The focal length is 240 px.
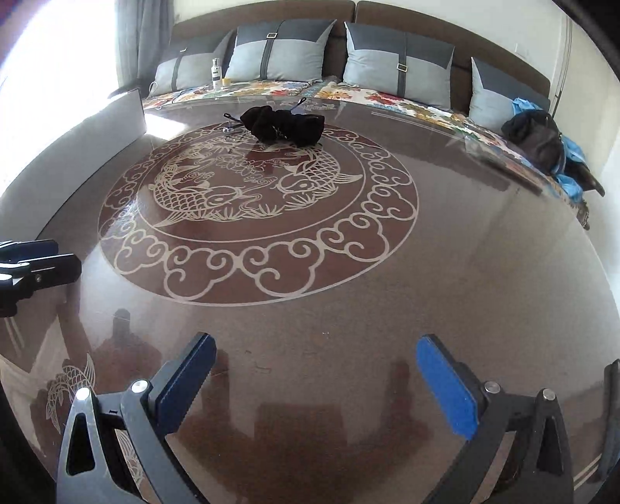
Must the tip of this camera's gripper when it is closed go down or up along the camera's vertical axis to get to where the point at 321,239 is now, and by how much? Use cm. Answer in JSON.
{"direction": "up", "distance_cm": 5.6}

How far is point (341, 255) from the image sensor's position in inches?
6.32

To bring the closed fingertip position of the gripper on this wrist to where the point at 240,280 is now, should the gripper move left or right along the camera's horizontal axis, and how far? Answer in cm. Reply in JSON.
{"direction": "left", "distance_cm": 4.7}

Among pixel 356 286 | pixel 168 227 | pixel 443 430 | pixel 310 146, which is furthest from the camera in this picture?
pixel 310 146

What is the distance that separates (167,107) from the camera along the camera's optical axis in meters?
0.460

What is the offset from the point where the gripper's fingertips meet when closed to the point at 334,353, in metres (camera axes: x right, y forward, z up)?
(0.010, -0.010, -0.010)

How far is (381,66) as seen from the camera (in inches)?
31.40

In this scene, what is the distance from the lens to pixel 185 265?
14.8 cm

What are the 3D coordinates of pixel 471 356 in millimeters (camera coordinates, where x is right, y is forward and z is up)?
(98, 117, -57)

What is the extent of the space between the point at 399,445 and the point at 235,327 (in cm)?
10.9

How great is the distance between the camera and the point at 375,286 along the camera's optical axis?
5.78 inches

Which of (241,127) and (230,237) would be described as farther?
(241,127)

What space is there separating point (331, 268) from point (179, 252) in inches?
4.32

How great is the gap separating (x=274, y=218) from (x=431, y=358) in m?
0.144

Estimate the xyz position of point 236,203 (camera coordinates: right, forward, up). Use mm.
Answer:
(-65, 190, 53)

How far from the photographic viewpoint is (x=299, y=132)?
0.823 ft

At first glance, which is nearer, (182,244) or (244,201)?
(182,244)

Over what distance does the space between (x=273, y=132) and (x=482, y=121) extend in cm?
121.7

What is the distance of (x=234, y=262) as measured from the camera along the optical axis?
152 mm

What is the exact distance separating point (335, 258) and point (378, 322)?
0.052 meters

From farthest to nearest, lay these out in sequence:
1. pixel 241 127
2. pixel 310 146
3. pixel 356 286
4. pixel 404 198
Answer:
1. pixel 241 127
2. pixel 310 146
3. pixel 404 198
4. pixel 356 286

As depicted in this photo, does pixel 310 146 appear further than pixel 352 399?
Yes

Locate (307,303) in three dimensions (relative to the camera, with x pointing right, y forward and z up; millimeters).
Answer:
(-4, 137, -22)

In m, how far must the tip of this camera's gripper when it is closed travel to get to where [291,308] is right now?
0.019

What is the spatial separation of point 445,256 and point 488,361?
0.087 m

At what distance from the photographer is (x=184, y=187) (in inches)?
8.04

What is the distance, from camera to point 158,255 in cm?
15.2
